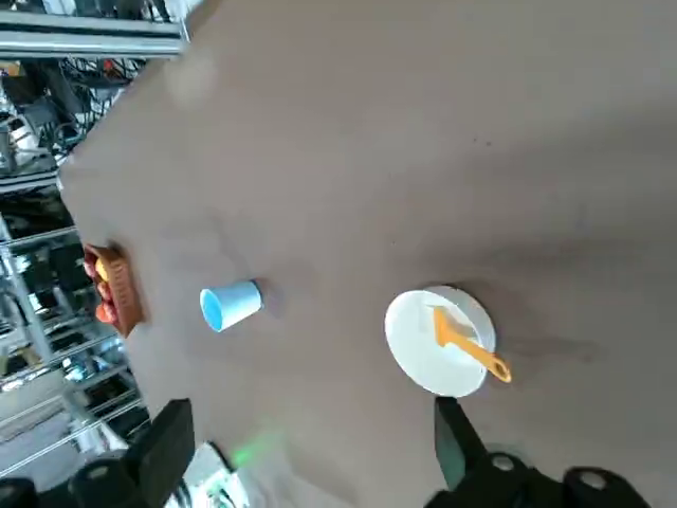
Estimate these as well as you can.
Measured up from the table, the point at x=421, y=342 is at 2.2 cm.
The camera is 36.5 cm above the table.
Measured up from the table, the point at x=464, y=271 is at 0.0 cm.
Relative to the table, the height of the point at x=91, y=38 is 14.8 cm.
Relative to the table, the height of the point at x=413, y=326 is 2.4 cm.
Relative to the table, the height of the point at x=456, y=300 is 3.3 cm.
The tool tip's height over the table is 28.4 cm.
